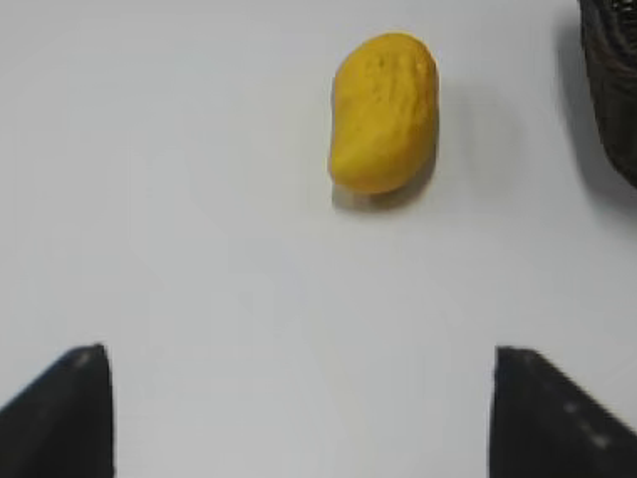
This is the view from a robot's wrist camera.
- From fingertips to the mango at (383, 113), what's the distance in centimeters? A rough figure will do. Leave out the unit.
= 33
